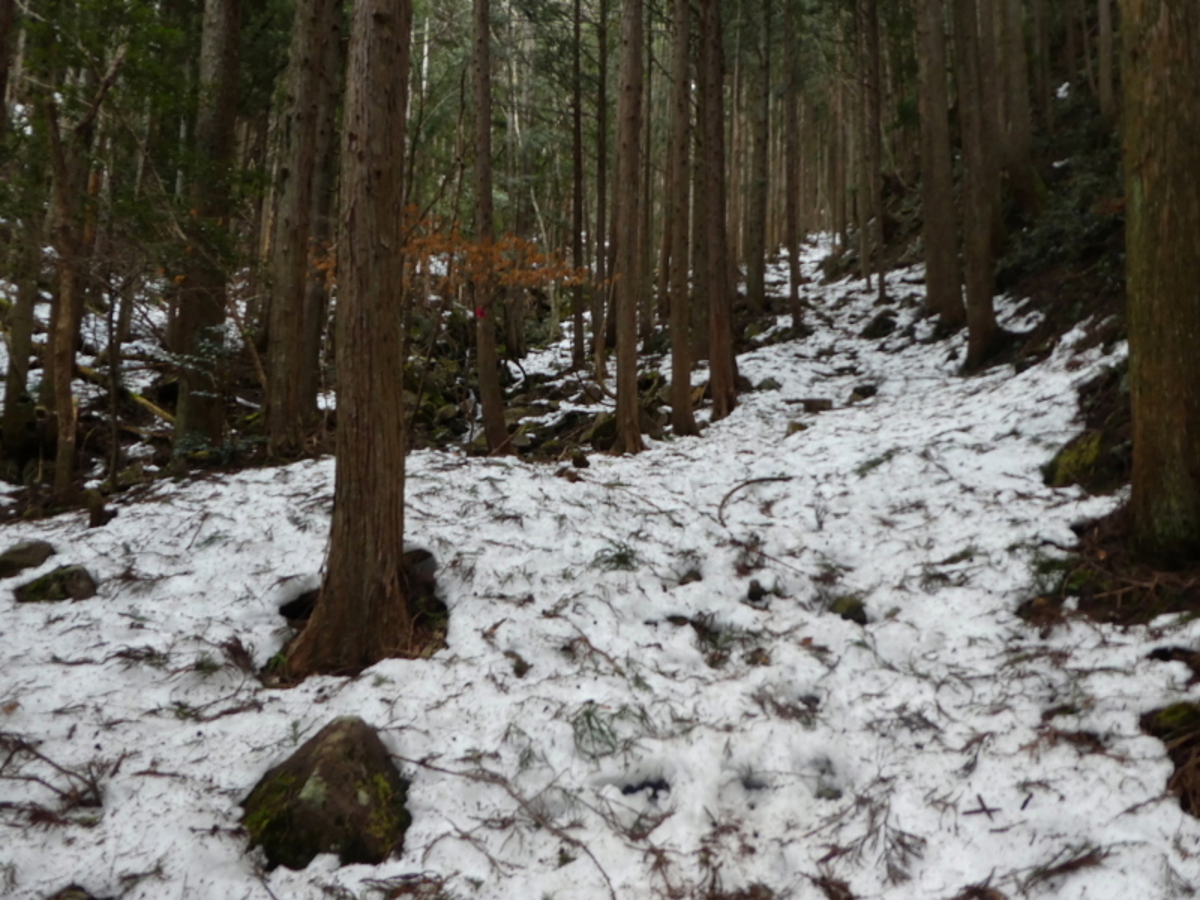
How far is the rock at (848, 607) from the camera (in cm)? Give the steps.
Edges: (828, 606), (867, 619)
True size ~ 26.0 cm
Apparent size = sqrt((867 - 828)**2 + (619 - 606)**2) = 41 px
Focal length ~ 760 px
Depth = focal length * true size / apparent size = 760 * 26.0 / 41 = 482.0 cm
